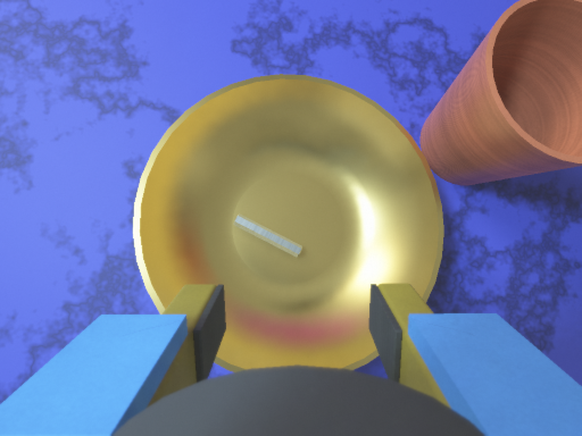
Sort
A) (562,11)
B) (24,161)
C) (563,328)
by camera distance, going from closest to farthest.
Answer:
(562,11) < (24,161) < (563,328)

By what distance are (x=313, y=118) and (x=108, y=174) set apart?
12.8 centimetres

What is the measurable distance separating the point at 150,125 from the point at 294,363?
0.165m

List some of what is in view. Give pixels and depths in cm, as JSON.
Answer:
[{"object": "cup", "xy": [528, 91], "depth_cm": 21.6}, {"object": "bowl", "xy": [301, 192], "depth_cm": 22.4}]

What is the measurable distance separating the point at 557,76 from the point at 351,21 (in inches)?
5.19

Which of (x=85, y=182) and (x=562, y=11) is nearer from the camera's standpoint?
(x=562, y=11)

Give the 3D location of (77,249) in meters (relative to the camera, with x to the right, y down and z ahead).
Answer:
(-0.123, 0.018, 0.207)

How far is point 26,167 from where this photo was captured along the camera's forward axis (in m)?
0.211

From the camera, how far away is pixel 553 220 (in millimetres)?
244

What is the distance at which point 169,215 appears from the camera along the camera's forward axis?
195 mm

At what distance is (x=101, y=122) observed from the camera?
8.68 inches

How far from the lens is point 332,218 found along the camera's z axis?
22.3 centimetres

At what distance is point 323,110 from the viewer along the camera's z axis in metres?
0.212

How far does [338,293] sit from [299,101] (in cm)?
11.5

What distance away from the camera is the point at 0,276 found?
20.1 centimetres

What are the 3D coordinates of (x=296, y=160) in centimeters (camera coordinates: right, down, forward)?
(0.3, -3.6, 22.6)

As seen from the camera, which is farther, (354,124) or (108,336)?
(354,124)

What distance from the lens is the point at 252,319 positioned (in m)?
0.199
